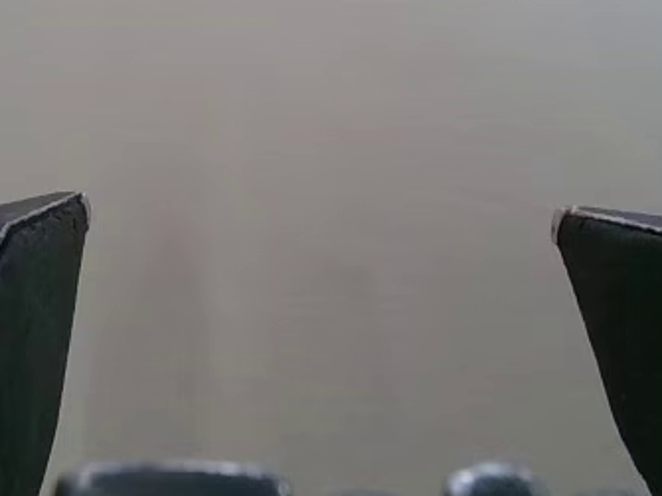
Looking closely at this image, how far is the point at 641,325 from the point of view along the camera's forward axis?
87 mm

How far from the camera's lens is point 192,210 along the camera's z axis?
6.03 inches

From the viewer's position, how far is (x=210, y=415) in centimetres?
13.0

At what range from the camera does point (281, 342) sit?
13.8 centimetres

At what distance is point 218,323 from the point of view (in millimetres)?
140

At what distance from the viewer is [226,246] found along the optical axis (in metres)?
0.149

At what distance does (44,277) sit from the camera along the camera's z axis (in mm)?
83

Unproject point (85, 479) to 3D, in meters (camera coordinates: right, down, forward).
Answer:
(-0.017, 0.016, 0.055)

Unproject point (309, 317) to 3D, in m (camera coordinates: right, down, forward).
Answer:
(-0.004, 0.012, 0.141)

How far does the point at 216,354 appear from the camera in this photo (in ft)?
0.445

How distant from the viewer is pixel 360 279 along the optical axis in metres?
0.145

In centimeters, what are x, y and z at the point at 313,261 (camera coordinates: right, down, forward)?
(-0.4, 0.2, 14.7)
